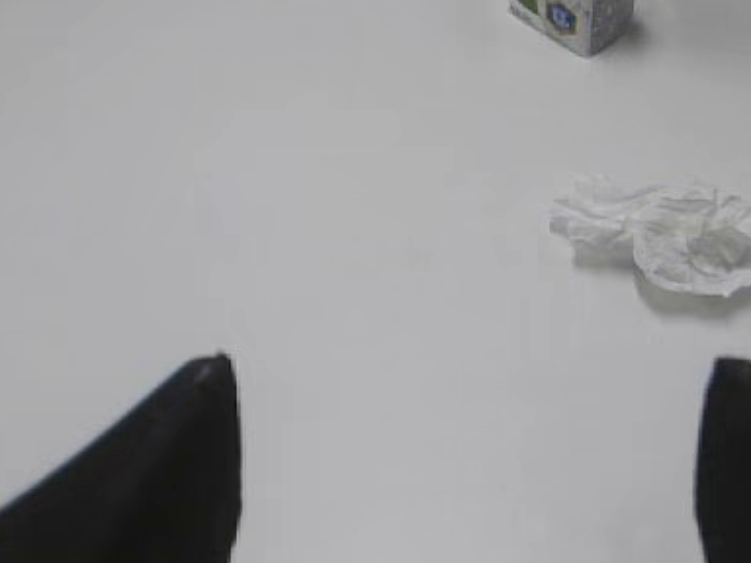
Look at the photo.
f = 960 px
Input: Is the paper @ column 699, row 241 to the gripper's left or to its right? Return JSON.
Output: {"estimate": "right"}
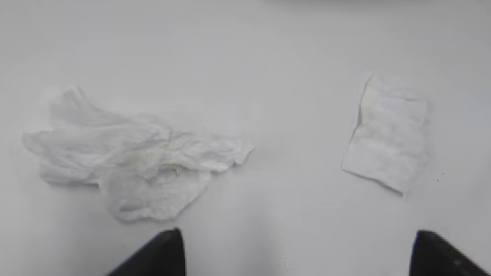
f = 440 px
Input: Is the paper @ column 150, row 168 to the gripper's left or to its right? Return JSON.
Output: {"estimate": "left"}
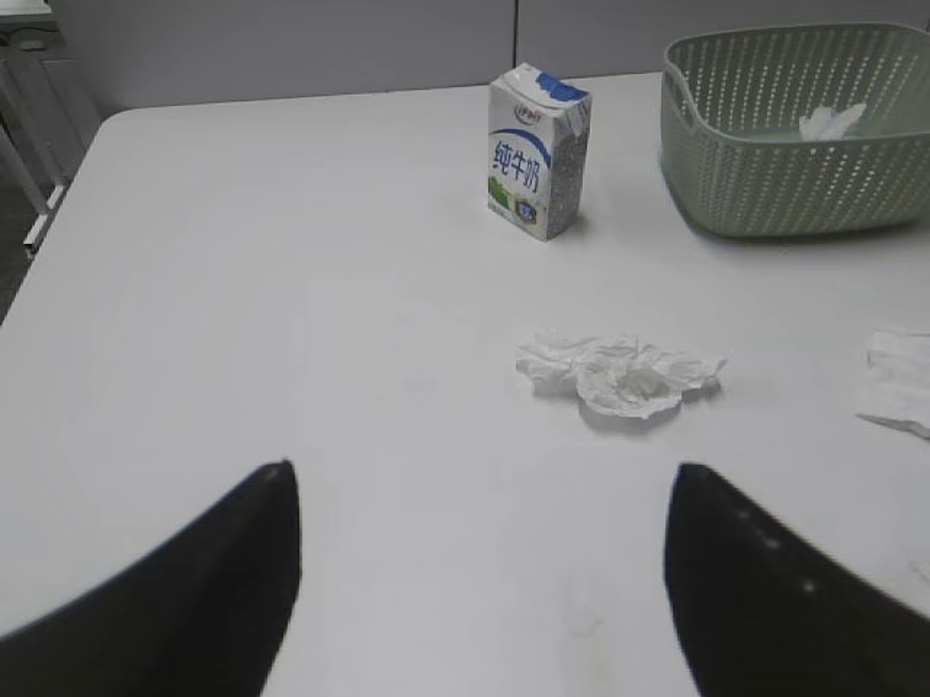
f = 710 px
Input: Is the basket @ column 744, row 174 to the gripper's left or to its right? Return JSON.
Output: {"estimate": "right"}
